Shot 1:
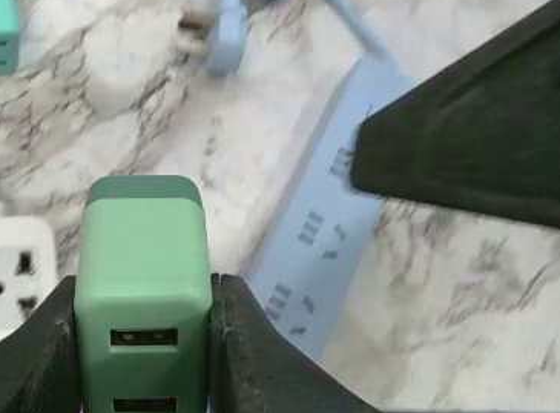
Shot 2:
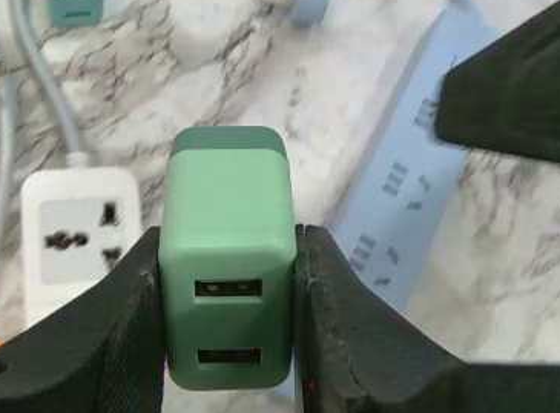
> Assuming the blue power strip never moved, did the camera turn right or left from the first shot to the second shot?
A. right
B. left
B
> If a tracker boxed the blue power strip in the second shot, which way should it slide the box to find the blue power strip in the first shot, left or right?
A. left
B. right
A
